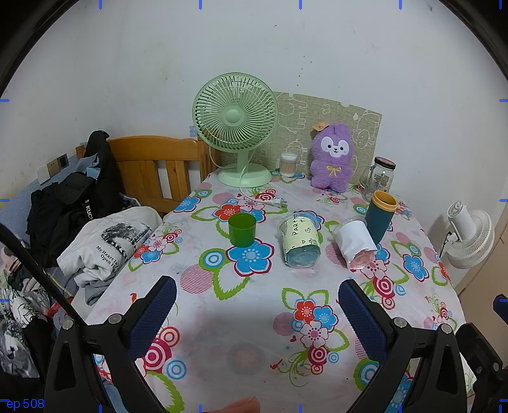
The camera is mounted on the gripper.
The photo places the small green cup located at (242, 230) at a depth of 342 mm.
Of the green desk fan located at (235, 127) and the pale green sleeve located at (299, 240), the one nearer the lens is the pale green sleeve.
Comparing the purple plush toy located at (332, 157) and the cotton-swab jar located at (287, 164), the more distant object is the cotton-swab jar.
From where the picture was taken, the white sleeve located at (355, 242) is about 307 mm away.
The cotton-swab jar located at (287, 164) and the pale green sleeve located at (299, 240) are 404 mm apart.
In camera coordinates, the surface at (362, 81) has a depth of 449 mm.
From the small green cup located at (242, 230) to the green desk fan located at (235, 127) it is 261 mm.
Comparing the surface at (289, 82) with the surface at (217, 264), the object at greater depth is the surface at (289, 82).
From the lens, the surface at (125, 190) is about 857 mm away.
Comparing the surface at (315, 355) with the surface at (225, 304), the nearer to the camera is the surface at (315, 355).
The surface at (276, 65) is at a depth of 484 mm.
